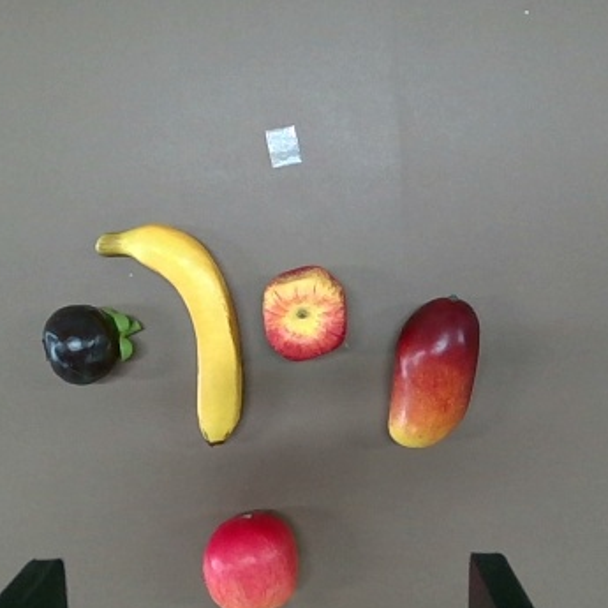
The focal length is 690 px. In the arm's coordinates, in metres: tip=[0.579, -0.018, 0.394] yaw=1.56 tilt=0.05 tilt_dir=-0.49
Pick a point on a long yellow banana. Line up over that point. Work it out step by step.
Long yellow banana: pixel (163, 249)
Spot straight below the gripper: (313, 335)
Gap right in the image ≈ -0.116 m
Gap up in the image ≈ 0.064 m
Image right, in the arm's axes = (cos(yaw), sin(yaw)) = (cos(1.56), sin(1.56)) = (0.011, 1.000)
Image up, in the arm's axes = (-sin(yaw), cos(yaw)) = (-1.000, 0.011)
Move = gap right × image right + gap up × image up = -0.116 × (0.011, 1.000) + 0.064 × (-1.000, 0.011) = (-0.065, -0.115) m
Target = tip + move = (0.579, -0.018) + (-0.065, -0.115) = (0.514, -0.133) m
Length of the move = √((-0.065)² + (-0.115)²) = 0.132 m
Lined up to begin with (within 0.02 m)? 0.132 ≥ 0.02, so no
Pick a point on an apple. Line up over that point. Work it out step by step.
Apple: pixel (304, 298)
Spot straight below the gripper: (313, 335)
Gap right in the image ≈ -0.006 m
Gap up in the image ≈ 0.027 m
Image right, in the arm's axes = (cos(yaw), sin(yaw)) = (cos(1.56), sin(1.56)) = (0.011, 1.000)
Image up, in the arm's axes = (-sin(yaw), cos(yaw)) = (-1.000, 0.011)
Move = gap right × image right + gap up × image up = -0.006 × (0.011, 1.000) + 0.027 × (-1.000, 0.011) = (-0.027, -0.006) m
Target = tip + move = (0.579, -0.018) + (-0.027, -0.006) = (0.552, -0.024) m
Length of the move = √((-0.027)² + (-0.006)²) = 0.028 m
Lined up to begin with (within 0.02 m)? 0.028 ≥ 0.02, so no
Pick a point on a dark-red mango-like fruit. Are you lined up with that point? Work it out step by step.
Dark-red mango-like fruit: pixel (437, 346)
Spot straight below the gripper: (313, 335)
Gap right in the image ≈ 0.092 m
Gap up in the image ≈ -0.011 m
Image right, in the arm's axes = (cos(yaw), sin(yaw)) = (cos(1.56), sin(1.56)) = (0.011, 1.000)
Image up, in the arm's axes = (-sin(yaw), cos(yaw)) = (-1.000, 0.011)
Move = gap right × image right + gap up × image up = 0.092 × (0.011, 1.000) + (-0.011) × (-1.000, 0.011) = (0.012, 0.092) m
Target = tip + move = (0.579, -0.018) + (0.012, 0.092) = (0.591, 0.074) m
Length of the move = √(0.012² + 0.092²) = 0.093 m
Lined up (within 0.02 m)? 0.093 ≥ 0.02, so no
